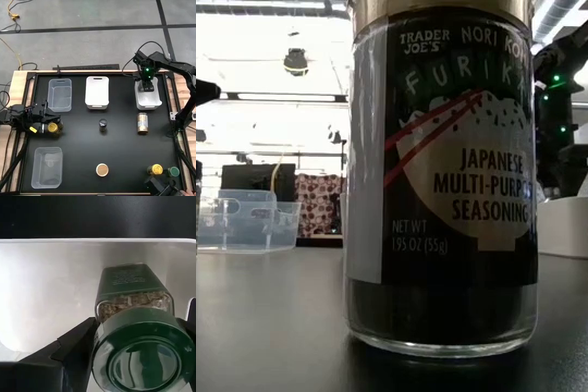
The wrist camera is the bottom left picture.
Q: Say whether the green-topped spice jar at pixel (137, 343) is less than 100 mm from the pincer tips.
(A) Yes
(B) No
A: (A)
